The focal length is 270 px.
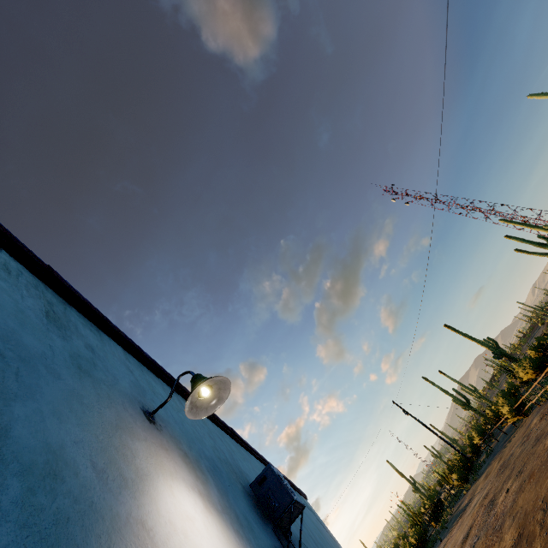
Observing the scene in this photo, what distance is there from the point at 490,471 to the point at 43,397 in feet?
90.8

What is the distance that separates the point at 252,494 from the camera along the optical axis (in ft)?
12.5

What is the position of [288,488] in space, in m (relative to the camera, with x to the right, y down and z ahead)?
(0.21, 3.16, 4.04)

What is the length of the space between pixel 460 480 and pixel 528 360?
1246 centimetres

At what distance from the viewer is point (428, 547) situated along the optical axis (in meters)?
22.1

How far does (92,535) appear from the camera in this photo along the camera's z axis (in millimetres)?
1077

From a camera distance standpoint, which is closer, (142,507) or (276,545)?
(142,507)

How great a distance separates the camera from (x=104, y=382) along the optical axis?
221 cm

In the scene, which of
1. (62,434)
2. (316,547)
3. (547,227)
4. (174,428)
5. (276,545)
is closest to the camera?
(62,434)

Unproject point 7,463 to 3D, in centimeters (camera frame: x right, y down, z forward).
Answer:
(-96, 68, 98)

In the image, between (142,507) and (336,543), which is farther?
(336,543)

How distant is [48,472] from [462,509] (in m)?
28.9

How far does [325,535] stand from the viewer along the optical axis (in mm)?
8047

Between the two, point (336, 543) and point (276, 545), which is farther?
point (336, 543)

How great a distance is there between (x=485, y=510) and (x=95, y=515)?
1667 centimetres

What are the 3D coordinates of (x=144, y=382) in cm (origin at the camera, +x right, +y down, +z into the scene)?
(-149, 125, 315)

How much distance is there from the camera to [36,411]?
130cm

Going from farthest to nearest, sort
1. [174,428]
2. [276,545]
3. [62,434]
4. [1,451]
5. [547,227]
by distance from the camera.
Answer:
[547,227] → [276,545] → [174,428] → [62,434] → [1,451]

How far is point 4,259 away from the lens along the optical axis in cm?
221

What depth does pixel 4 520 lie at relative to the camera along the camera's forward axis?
844mm

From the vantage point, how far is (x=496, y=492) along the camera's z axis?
39.4 ft

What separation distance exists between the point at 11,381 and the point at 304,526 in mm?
6915

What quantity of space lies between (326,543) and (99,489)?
8.45 metres
